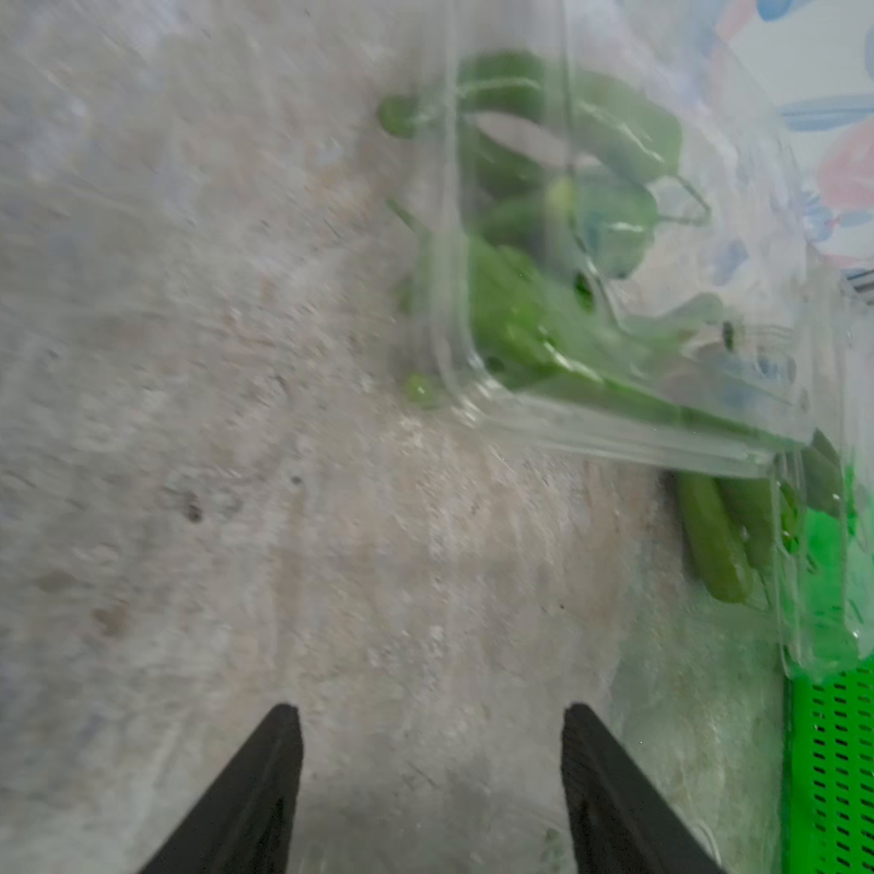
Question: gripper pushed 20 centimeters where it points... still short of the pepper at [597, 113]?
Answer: no

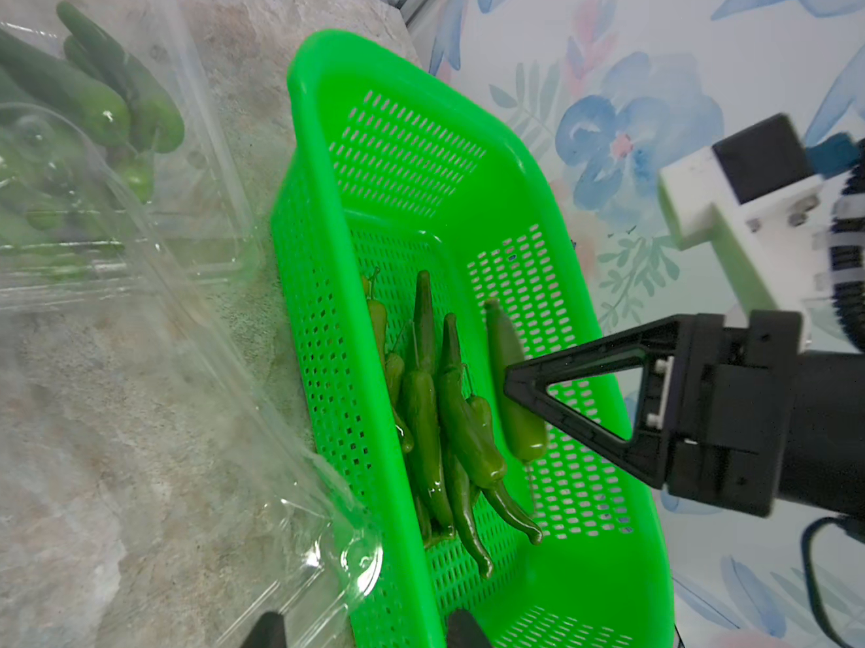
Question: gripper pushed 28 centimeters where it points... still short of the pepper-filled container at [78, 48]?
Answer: no

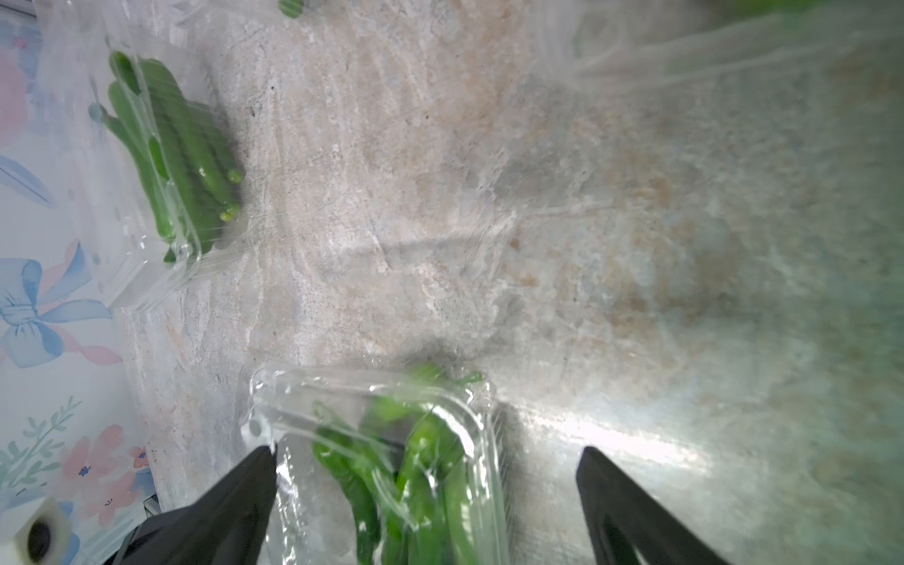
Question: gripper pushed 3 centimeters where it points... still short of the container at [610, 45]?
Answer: yes

